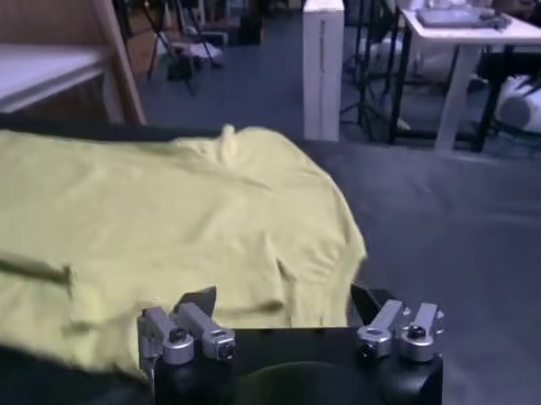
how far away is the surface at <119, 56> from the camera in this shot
109.9 centimetres
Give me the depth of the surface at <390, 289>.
30.3 centimetres
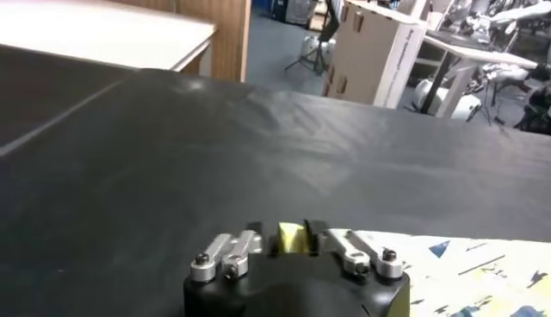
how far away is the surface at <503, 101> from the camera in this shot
344.0 centimetres
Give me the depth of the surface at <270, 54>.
364.8 centimetres
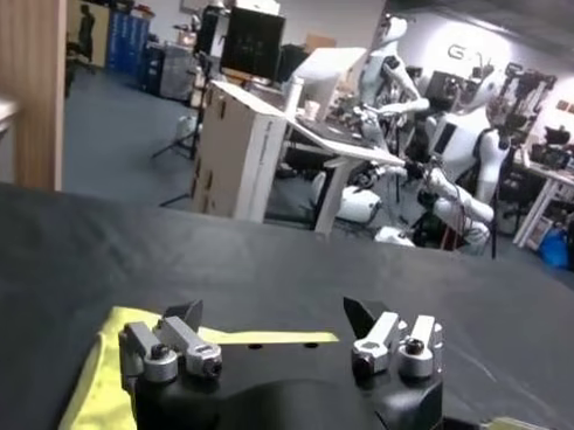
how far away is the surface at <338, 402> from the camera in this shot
13.0 centimetres
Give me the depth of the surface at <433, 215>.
233.6 centimetres
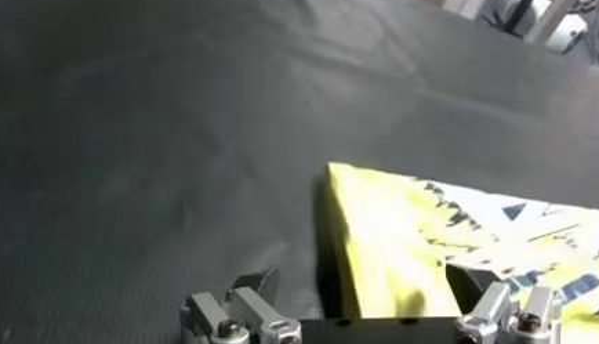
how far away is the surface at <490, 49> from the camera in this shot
50.7 centimetres
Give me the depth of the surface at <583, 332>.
25.6 centimetres
